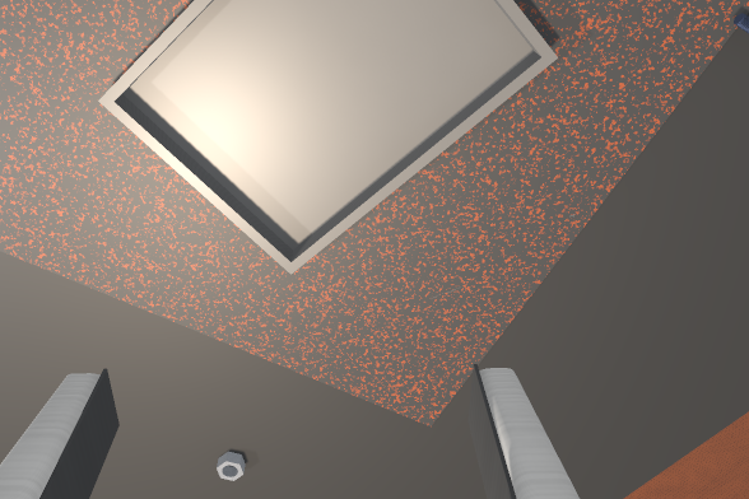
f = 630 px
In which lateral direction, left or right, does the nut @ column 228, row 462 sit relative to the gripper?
left
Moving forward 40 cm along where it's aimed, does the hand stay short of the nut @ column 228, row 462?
No
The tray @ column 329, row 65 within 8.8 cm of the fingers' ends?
No
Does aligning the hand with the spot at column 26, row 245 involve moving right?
No
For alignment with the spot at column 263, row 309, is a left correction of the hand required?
Yes
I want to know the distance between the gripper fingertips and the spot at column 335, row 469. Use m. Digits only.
0.345
